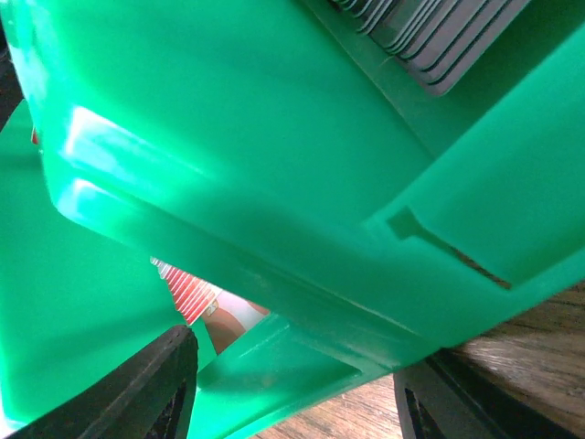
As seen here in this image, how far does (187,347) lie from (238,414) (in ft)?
0.092

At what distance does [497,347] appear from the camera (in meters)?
0.083

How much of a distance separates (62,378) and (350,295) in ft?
0.364

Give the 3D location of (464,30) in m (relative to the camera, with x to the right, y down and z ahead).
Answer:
(0.041, -0.044, 0.083)

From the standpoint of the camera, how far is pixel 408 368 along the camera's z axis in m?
0.088

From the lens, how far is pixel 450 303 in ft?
0.216

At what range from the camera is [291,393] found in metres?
0.091

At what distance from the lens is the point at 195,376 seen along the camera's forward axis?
0.096m

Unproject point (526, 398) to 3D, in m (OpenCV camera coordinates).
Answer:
(0.053, 0.040, 0.079)

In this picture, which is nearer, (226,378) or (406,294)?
(406,294)

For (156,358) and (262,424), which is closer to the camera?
(156,358)

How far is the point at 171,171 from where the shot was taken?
0.050m

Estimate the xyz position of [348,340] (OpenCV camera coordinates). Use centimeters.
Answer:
(1.2, 2.5, 7.3)

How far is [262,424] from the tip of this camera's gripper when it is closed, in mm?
25

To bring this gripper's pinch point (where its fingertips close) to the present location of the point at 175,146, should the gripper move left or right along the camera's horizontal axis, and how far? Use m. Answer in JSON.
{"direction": "left", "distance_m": 0.017}

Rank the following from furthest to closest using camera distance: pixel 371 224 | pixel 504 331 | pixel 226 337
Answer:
pixel 226 337
pixel 504 331
pixel 371 224

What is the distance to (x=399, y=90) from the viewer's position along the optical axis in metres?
0.091

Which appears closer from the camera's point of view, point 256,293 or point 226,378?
point 256,293

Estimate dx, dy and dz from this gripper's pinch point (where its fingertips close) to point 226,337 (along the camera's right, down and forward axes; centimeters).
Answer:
(-3.1, 1.8, 6.5)

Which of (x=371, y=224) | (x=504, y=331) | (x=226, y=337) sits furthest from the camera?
(x=226, y=337)

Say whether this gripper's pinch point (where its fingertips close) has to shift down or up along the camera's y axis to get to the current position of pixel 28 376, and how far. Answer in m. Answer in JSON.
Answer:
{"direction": "down", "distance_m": 0.019}

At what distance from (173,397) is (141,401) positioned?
0.018 m

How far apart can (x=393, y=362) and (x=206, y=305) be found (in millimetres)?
113

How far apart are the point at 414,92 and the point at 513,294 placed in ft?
0.176

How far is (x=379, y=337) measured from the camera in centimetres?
7.2

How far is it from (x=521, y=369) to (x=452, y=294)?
0.112 ft

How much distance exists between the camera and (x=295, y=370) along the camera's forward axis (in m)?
0.087
